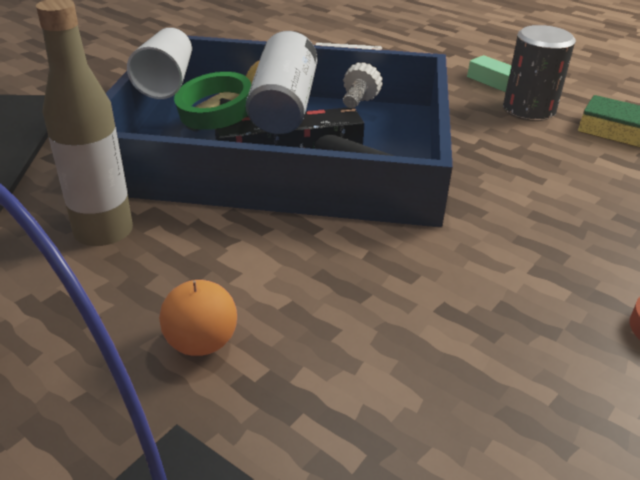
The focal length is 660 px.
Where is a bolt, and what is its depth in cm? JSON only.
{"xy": [361, 84], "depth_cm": 84.0}
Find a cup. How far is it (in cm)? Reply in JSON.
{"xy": [159, 67], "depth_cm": 85.4}
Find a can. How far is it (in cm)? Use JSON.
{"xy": [282, 83], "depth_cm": 71.2}
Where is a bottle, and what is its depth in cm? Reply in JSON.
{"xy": [82, 133], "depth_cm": 59.0}
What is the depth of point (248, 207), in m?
0.723
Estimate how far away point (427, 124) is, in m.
0.888
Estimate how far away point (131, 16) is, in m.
1.203
